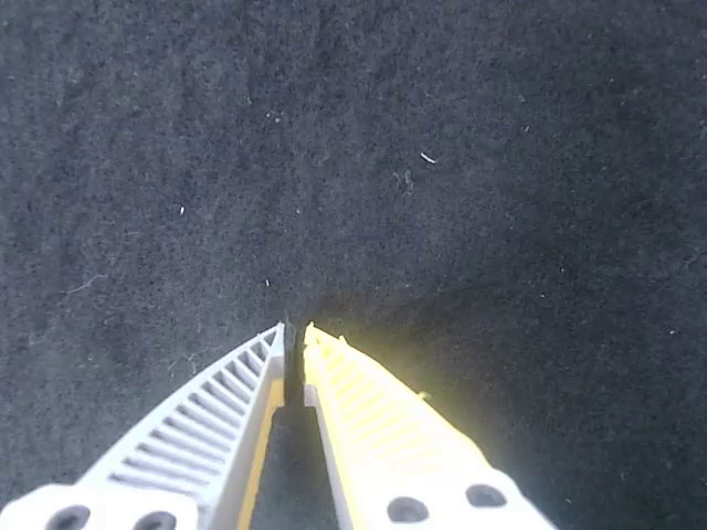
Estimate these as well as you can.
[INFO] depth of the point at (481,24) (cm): 13.7
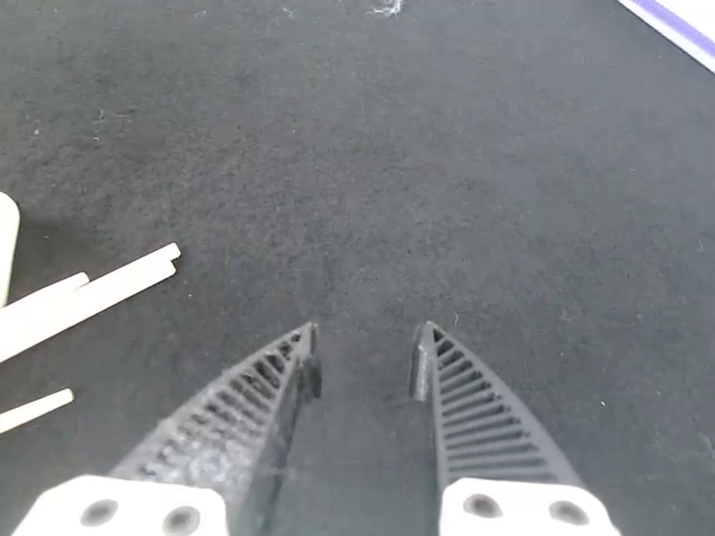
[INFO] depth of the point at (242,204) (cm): 21.8
